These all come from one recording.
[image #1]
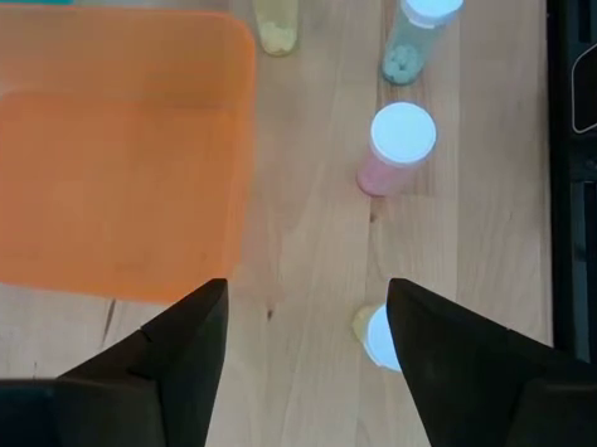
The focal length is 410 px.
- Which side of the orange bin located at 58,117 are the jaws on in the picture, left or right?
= right
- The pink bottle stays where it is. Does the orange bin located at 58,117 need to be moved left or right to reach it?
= right
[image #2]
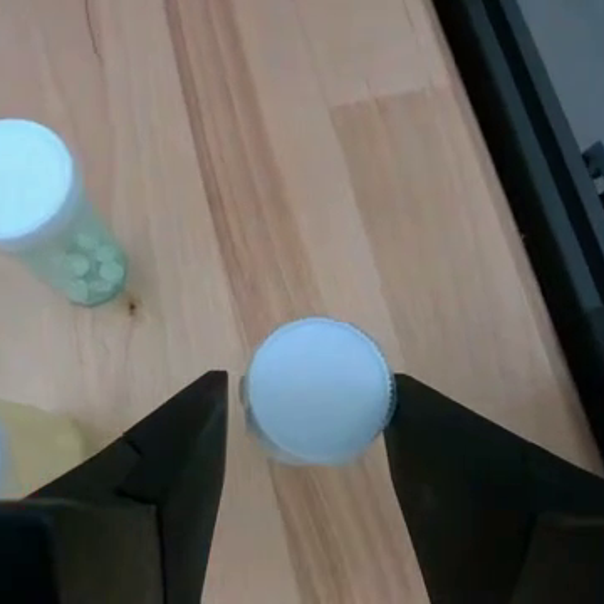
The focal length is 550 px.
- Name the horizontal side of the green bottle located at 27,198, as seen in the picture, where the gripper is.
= right
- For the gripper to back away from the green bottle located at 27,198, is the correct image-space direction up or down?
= down
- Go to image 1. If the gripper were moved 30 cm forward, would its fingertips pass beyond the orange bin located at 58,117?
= yes
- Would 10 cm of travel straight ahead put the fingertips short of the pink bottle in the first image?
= no
